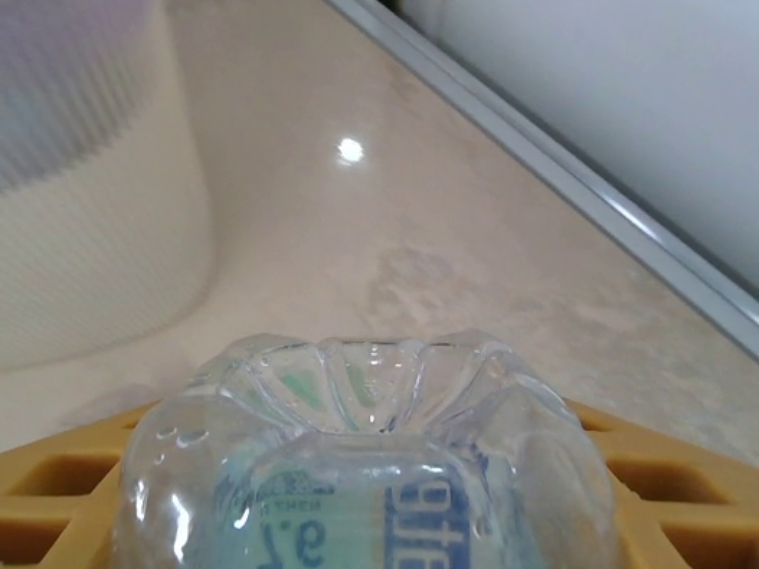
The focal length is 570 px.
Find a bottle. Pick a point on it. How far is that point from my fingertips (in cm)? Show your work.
Where the fingertips would meet: pixel (366, 424), depth: about 9.4 cm
Bottle: pixel (339, 453), depth: about 6.3 cm
Forward = object depth - fingertip depth = 6.3 - 9.4 = -3.1 cm
Right of the fingertips: about -0.3 cm
Down from the fingertips: about -0.8 cm
Total distance = sqrt(forward^2 + right^2 + down^2) = sqrt((-3.1)^2 + (-0.3)^2 + (-0.8)^2) = 3.2 cm
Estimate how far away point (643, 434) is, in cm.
7.7
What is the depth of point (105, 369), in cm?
39.0
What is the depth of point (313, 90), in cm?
53.3
